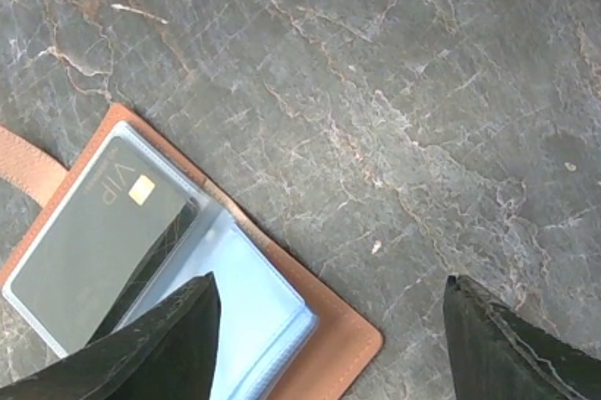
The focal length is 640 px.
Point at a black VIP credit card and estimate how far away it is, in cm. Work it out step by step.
Location: (122, 219)
Edges: (38, 328), (160, 166)
Size in the image = √((160 - 38)² + (328 - 166)²) = 203 px
Physical size ≈ 9.0 cm
Distance = focal length · physical size / size in the image = 640 · 9.0 / 203 = 28.4 cm
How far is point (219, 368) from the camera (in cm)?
22.5
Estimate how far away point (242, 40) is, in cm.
27.0
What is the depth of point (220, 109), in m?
0.27
